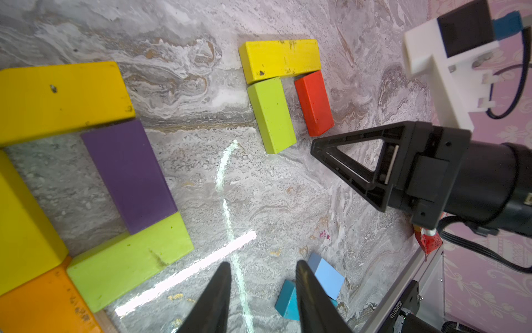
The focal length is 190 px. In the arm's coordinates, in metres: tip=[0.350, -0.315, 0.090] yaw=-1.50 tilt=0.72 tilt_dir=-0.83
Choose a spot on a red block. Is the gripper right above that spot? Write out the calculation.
Red block: at (313, 98)
Spot straight below the gripper: (213, 224)
Error right in the picture ≈ 0.103 m
Error up in the picture ≈ 0.110 m
Picture right, in the arm's axes = (cos(yaw), sin(yaw)) = (cos(-1.50), sin(-1.50)) = (0.071, -0.997)
Picture up, in the arm's axes = (-sin(yaw), cos(yaw)) = (0.997, 0.071)
Move = error right · picture right + error up · picture up = 0.103 · (0.071, -0.997) + 0.110 · (0.997, 0.071) = (0.117, -0.095) m
Goal = tip + move = (0.350, -0.315) + (0.117, -0.095) = (0.467, -0.410) m
Length of the move = √(0.117² + (-0.095)²) = 0.151 m
Lined up (within 0.02 m)? 0.151 ≥ 0.02, so no
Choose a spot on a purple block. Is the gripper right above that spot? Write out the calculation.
Purple block: at (119, 147)
Spot straight below the gripper: (213, 224)
Error right in the picture ≈ -0.061 m
Error up in the picture ≈ 0.059 m
Picture right, in the arm's axes = (cos(yaw), sin(yaw)) = (cos(-1.50), sin(-1.50)) = (0.071, -0.997)
Picture up, in the arm's axes = (-sin(yaw), cos(yaw)) = (0.997, 0.071)
Move = error right · picture right + error up · picture up = -0.061 · (0.071, -0.997) + 0.059 · (0.997, 0.071) = (0.054, 0.065) m
Goal = tip + move = (0.350, -0.315) + (0.054, 0.065) = (0.404, -0.250) m
Length of the move = √(0.054² + 0.065²) = 0.085 m
Lined up (within 0.02 m)? 0.085 ≥ 0.02, so no
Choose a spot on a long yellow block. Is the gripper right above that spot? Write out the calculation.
Long yellow block: at (63, 98)
Spot straight below the gripper: (213, 224)
Error right in the picture ≈ -0.082 m
Error up in the picture ≈ 0.082 m
Picture right, in the arm's axes = (cos(yaw), sin(yaw)) = (cos(-1.50), sin(-1.50)) = (0.071, -0.997)
Picture up, in the arm's axes = (-sin(yaw), cos(yaw)) = (0.997, 0.071)
Move = error right · picture right + error up · picture up = -0.082 · (0.071, -0.997) + 0.082 · (0.997, 0.071) = (0.076, 0.088) m
Goal = tip + move = (0.350, -0.315) + (0.076, 0.088) = (0.426, -0.227) m
Length of the move = √(0.076² + 0.088²) = 0.116 m
Lined up (within 0.02 m)? 0.116 ≥ 0.02, so no
